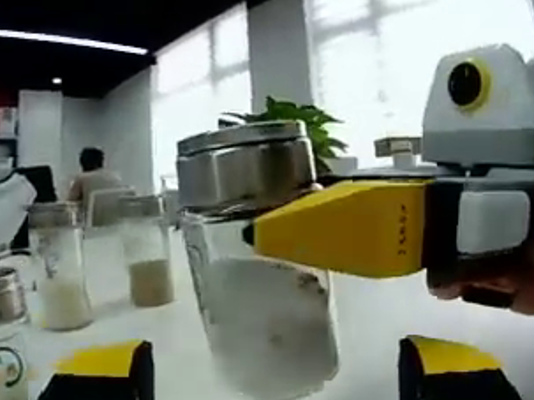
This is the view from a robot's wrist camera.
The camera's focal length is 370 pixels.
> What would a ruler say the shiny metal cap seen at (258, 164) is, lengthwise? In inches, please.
1.6 in
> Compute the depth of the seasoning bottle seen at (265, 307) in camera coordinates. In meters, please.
0.101 m
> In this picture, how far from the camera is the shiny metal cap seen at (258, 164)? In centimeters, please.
10.2 cm
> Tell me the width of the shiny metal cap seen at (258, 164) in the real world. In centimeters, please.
2.3 cm
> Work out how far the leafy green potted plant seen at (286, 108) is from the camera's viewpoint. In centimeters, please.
95.0 cm
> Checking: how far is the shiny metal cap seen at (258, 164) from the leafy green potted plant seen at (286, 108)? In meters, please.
0.868 m
